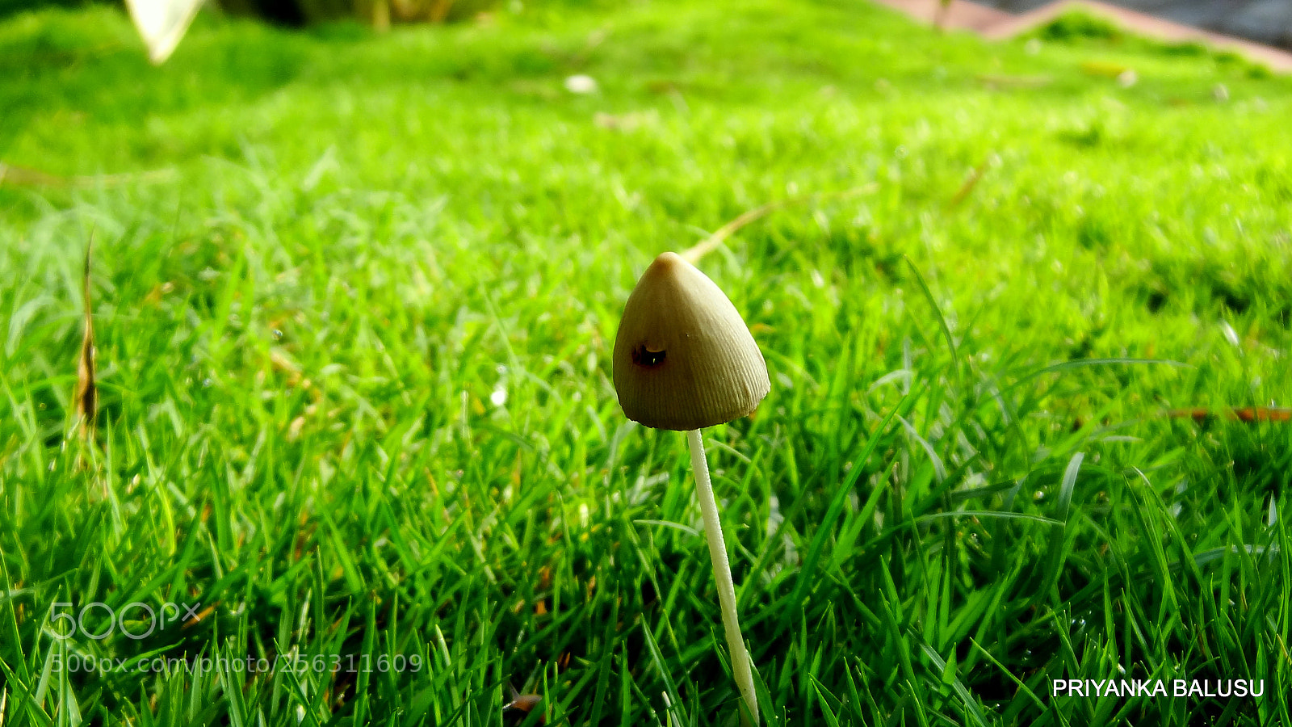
longest dimension the mushroom
I need it in mm. Roughly is fine.
=> 58
What's the minimum gripper opening that fits around the mushroom in mm? Roughly is fine.
=> 18
What does the mushroom stem measure across in mm? Roughly is fine.
=> 2
